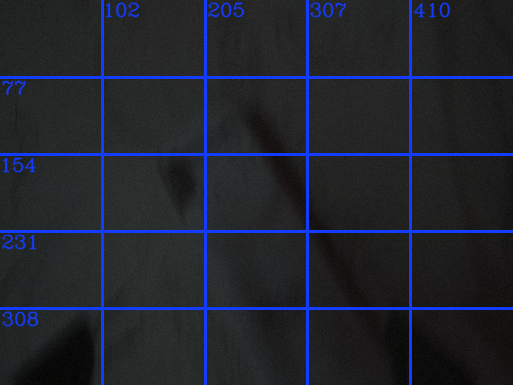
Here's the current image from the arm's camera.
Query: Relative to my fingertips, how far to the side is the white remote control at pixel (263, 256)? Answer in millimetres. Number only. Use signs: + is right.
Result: 14
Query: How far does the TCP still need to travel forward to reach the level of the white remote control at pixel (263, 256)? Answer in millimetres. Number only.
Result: 56
